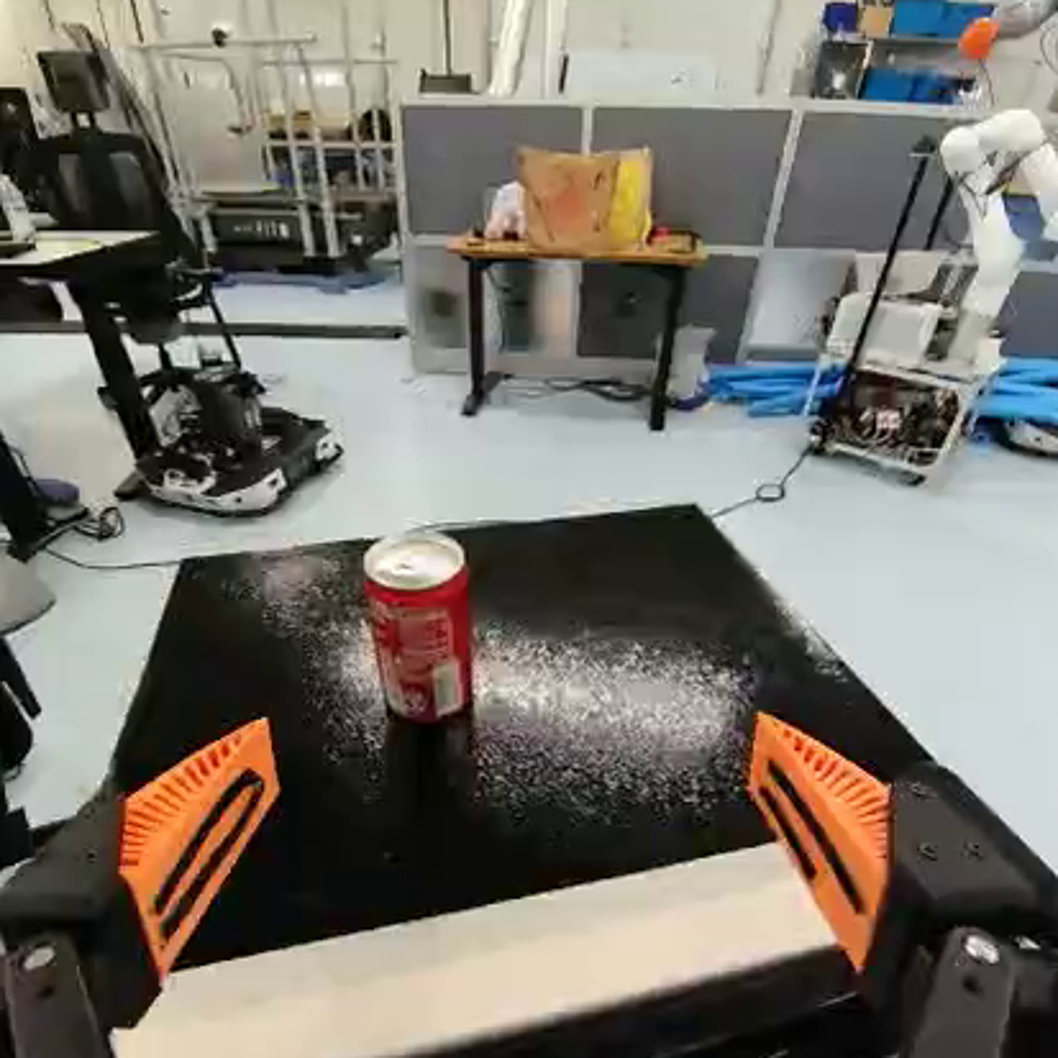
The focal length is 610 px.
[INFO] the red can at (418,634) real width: 5.4 cm.
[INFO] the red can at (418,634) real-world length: 11.5 cm.
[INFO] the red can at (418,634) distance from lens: 33.1 cm.
